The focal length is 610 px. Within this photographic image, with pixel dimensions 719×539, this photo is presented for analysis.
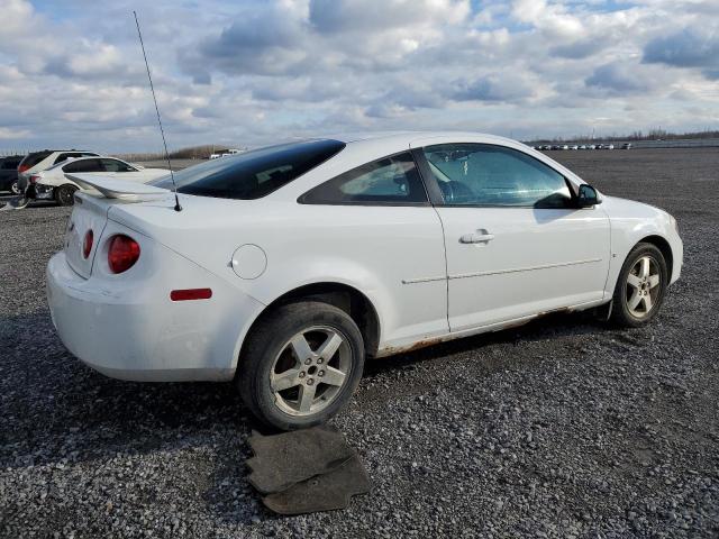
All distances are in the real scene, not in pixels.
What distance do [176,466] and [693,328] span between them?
4.22 meters

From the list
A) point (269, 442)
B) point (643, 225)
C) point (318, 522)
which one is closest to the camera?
point (318, 522)

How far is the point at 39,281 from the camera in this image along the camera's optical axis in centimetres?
708

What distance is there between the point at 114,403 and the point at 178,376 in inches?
33.5

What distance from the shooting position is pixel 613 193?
18125 millimetres

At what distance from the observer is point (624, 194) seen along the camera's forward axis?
17625mm

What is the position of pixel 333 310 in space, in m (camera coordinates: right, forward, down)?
(-0.14, 3.23, 0.22)

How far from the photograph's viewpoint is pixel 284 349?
3.20 metres

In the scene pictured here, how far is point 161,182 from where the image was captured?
4.11 metres

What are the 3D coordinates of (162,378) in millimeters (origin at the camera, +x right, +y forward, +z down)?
(-974, 3016, 541)

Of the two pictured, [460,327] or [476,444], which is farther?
[460,327]

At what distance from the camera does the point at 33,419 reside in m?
3.43

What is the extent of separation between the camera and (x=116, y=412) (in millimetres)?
3514

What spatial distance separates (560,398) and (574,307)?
3.26 feet

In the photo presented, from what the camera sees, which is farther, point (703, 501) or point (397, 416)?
point (397, 416)

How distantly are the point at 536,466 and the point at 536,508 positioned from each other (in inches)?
13.6

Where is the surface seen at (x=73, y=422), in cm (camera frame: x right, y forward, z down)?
(-159, 339, 85)

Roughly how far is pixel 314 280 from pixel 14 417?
1916 millimetres

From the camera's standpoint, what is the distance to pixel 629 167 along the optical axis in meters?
33.3

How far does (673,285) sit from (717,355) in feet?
7.12

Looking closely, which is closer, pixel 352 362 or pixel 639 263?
pixel 352 362

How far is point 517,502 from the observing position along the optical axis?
2697mm

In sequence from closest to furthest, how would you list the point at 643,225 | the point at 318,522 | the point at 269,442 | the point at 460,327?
the point at 318,522, the point at 269,442, the point at 460,327, the point at 643,225
